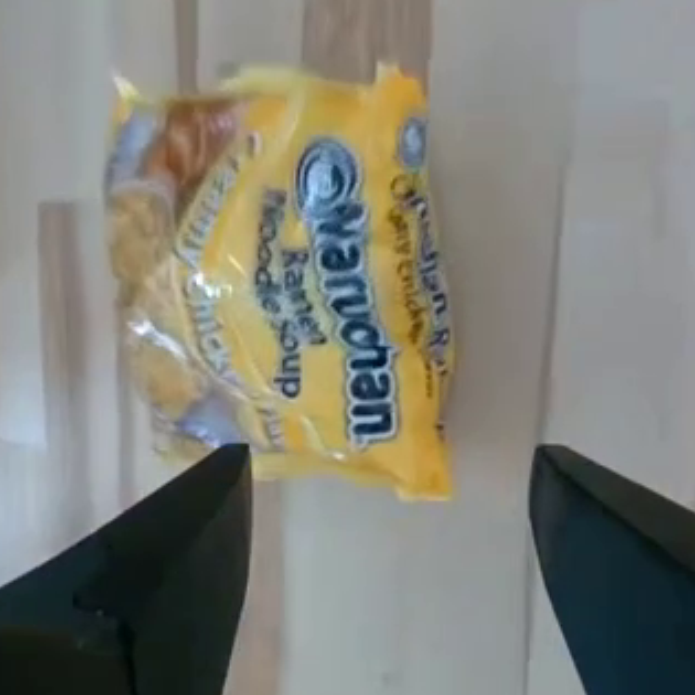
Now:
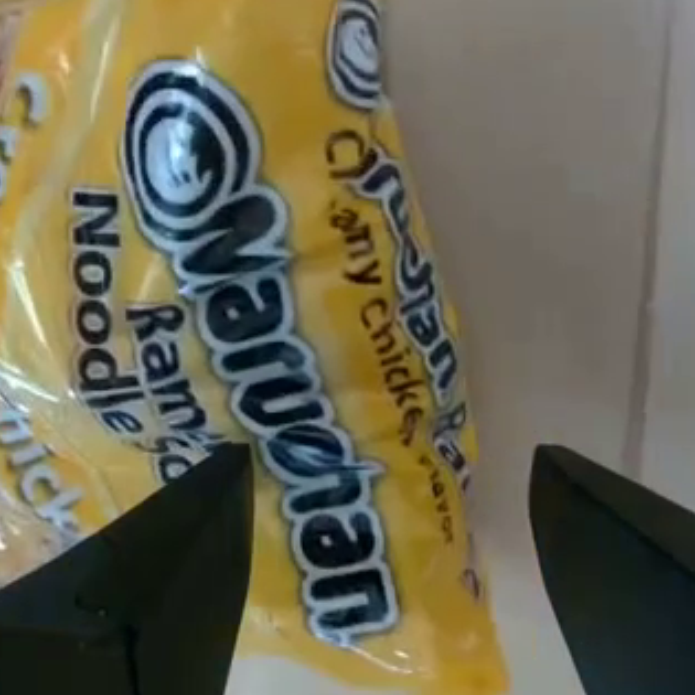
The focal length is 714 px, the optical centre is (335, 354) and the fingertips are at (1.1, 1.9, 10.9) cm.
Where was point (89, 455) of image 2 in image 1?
[242, 328]
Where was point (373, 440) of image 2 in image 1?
[395, 336]
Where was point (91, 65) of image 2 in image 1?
[284, 131]
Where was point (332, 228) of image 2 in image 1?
[389, 222]
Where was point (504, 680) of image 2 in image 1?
[450, 488]
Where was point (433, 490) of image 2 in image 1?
[425, 368]
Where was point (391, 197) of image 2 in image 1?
[421, 211]
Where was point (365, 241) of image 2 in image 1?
[404, 231]
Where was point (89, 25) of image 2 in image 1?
[286, 113]
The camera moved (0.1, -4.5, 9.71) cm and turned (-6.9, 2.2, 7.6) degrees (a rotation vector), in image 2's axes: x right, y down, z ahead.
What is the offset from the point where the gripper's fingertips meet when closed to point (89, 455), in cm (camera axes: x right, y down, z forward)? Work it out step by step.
In image 1: (242, 328)
Lens distortion: small
Corrected for the turn = (242, 328) rotated by (6.9, -2.2, -7.6) degrees = (204, 256)
Disparity in y = 256 - 455 = -199 px
Pixels from centre = 256 - 354 = -98 px
Depth = (focal length × move down - pixels from centre × move ahead) / disparity = (714 × (-4.5) - (-98) × 9.71) / (-199) = (-3213 - (-951.58)) / (-199) = -2261.42 / (-199) = 11.4 cm
Right of the camera = (x - centre x) × depth / focal length = (89 - 335) × 11.4 / 714 = -3.9 cm
Down from the camera = (y - centre y) × depth / focal length = (455 - 354) × 11.4 / 714 = 1.6 cm
From the fingertips = (right, down, depth) - fingertips = (-3.9, 1.6, 11.4) - (1.1, 1.9, 10.9) = (-5.0, -0.3, 0.5) cm
Between the fingers? no
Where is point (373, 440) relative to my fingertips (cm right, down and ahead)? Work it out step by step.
In image 1: (395, 336)
Lens distortion: small
Corrected for the turn = (395, 336) rotated by (6.9, -2.2, -7.6) degrees = (359, 244)
Disparity in y = 244 - 440 = -196 px
Pixels from centre = 244 - 354 = -110 px
Depth = (focal length × move down - pixels from centre × move ahead) / disparity = (714 × (-4.5) - (-110) × 9.71) / (-196) = (-3213 - (-1068.1)) / (-196) = -2144.9 / (-196) = 10.9 cm
Right of the camera = (x - centre x) × depth / focal length = (373 - 335) × 10.9 / 714 = 0.6 cm
Down from the camera = (y - centre y) × depth / focal length = (440 - 354) × 10.9 / 714 = 1.3 cm
From the fingertips = (right, down, depth) - fingertips = (0.6, 1.3, 10.9) - (1.1, 1.9, 10.9) = (-0.5, -0.6, 0.0) cm
Between the fingers? yes
